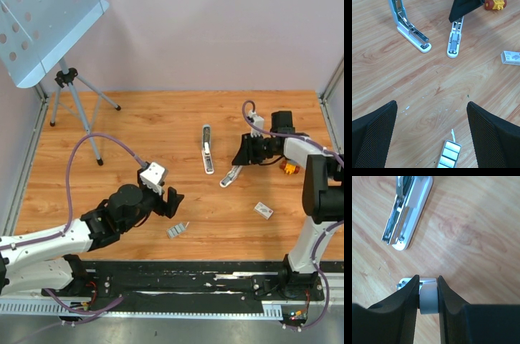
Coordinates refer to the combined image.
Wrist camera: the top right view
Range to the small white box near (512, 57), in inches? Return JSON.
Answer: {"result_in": 14.9}
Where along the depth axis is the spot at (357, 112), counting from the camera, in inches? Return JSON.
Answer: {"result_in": 11.2}
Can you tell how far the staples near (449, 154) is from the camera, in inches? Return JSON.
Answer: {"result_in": 10.4}
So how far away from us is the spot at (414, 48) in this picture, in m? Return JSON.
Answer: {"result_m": 0.368}
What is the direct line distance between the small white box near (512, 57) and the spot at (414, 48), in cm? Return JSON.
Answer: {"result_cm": 24.4}
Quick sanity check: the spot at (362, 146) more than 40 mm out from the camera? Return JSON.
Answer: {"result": true}
